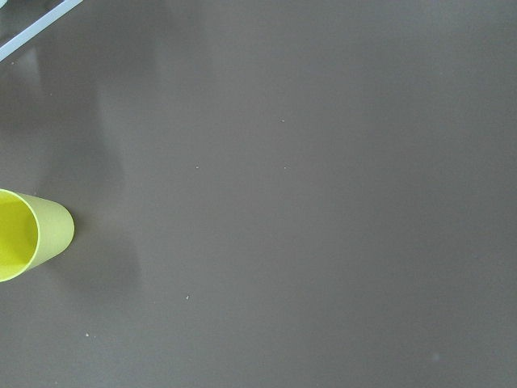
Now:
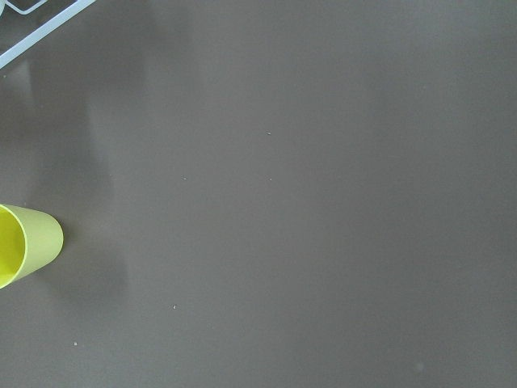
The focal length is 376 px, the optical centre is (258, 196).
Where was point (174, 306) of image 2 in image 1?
[187, 297]
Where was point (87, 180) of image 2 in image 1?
[98, 169]
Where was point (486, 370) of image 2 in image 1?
[502, 361]
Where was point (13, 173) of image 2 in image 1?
[22, 162]
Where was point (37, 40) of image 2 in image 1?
[45, 25]
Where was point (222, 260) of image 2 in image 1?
[235, 250]
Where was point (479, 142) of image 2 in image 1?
[497, 130]
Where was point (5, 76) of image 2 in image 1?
[13, 63]
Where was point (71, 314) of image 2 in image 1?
[83, 304]
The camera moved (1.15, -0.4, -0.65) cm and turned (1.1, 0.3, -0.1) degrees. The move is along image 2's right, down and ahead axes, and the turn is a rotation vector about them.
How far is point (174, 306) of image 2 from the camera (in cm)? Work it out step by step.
Match in image 1: (187, 297)
Lens distortion: small
With the camera's turn undone = (187, 297) rotated by (-1.1, -0.3, 0.1) degrees = (184, 305)
Disparity in x = 184 − 174 = 10 px
Pixels from centre = 184 − 258 = -74 px
Depth = (focal length × move right − pixels from centre × move ahead) / disparity = (376 × 1.15 − (-74) × (-0.65)) / 10 = (432.4 − 48.1) / 10 = 384.3 / 10 = 38.4 cm
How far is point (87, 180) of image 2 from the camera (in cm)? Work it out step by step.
Match in image 1: (98, 169)
Lens distortion: small
With the camera's turn undone = (98, 169) rotated by (-1.1, -0.3, 0.1) degrees = (96, 176)
Disparity in x = 96 − 87 = 9 px, too small to triangulate
Depth ≈ 38.3 cm
